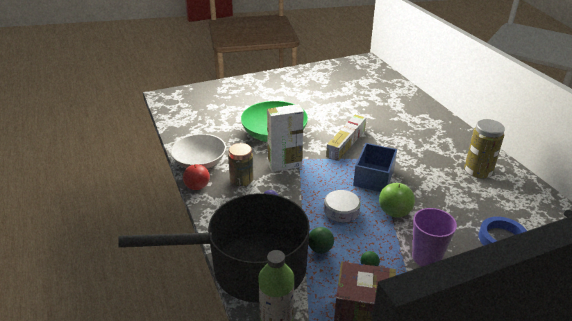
Input: What distance separates the jar at <484, 148> from the camera, in meters? Answer in JSON.
Output: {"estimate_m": 1.27}
Input: 0.7 meters: is pixel <341, 151> farther than that from the camera? Answer in JSON.
Output: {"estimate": true}
Input: Report the depth value at the bottle at <276, 293>. Report lengths in meters. Answer in JSON.
Output: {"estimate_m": 0.88}
Input: How far is the bin at <375, 161> away from the bottle at <276, 293>, in meters? Answer in JSON.
Output: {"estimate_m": 0.59}
Input: Work out whether pixel <392, 164> or the cup at <430, 243> is the more distant one. Answer in JSON.
Output: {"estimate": "pixel <392, 164>"}
Input: Estimate, in the real 3D scene, the distance from the jar at <484, 148> to the cup at <430, 243>. Report lengths in meters. Answer in JSON.
Output: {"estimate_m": 0.38}
